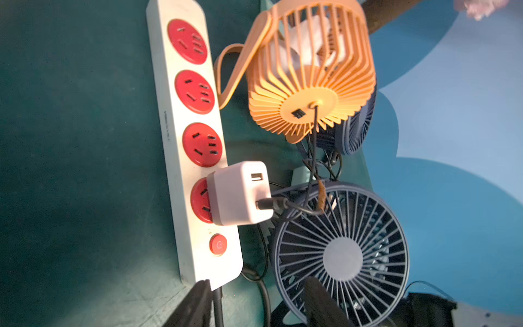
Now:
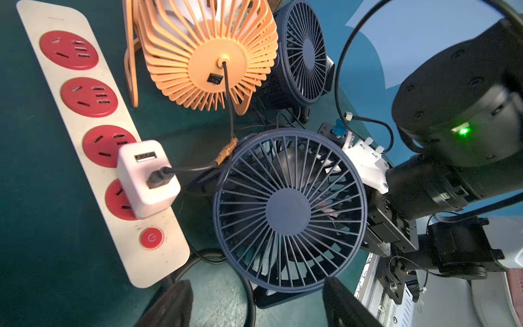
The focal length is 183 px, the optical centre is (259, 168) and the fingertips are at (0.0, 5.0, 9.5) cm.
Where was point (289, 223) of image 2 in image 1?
[341, 269]
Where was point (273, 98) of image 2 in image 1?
[320, 137]
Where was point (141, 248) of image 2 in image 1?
[209, 251]
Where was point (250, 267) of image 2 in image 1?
[295, 298]
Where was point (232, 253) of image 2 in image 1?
[283, 281]
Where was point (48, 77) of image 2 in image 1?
[167, 62]
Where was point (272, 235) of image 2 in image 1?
[323, 276]
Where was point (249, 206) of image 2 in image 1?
[310, 242]
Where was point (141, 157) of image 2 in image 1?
[253, 176]
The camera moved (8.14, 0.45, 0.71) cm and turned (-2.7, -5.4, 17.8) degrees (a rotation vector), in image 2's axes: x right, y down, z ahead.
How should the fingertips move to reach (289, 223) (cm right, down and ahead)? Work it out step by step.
Match in image 1: (341, 269)
Lens distortion: small
With the camera's turn undone = (341, 269) rotated by (2.7, 5.4, -17.8) degrees = (388, 230)
Shift in x = 388 - 289 = 99 px
Pixels from centre = 388 - 259 = 129 px
Depth = (focal length * move right - pixels from centre * move ahead) / shift = (183 * 8.14 - 129 * 0.71) / 99 = (1489.62 - 91.59) / 99 = 1398.03 / 99 = 14.1 cm
Right of the camera ~ 2.3 cm
Down from the camera ~ 3.9 cm
Offset = (right, down, depth) - fingertips = (2.3, 3.9, 14.1) - (0.0, 5.0, 9.5) = (2.3, -1.1, 4.6) cm
Between the fingers? no
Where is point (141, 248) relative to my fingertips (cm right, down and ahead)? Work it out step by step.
Match in image 1: (209, 251)
Lens distortion: small
With the camera's turn undone = (209, 251) rotated by (2.7, 5.4, -17.8) degrees = (253, 248)
Shift in x = 253 - 141 = 112 px
Pixels from centre = 253 - 259 = -6 px
Depth = (focal length * move right - pixels from centre * move ahead) / shift = (183 * 8.14 - (-6) * 0.71) / 112 = (1489.62 - (-4.26)) / 112 = 1493.88 / 112 = 13.3 cm
Right of the camera ~ -8.5 cm
Down from the camera ~ 5.4 cm
Offset = (right, down, depth) - fingertips = (-8.5, 5.4, 13.3) - (0.0, 5.0, 9.5) = (-8.5, 0.4, 3.8) cm
Between the fingers? no
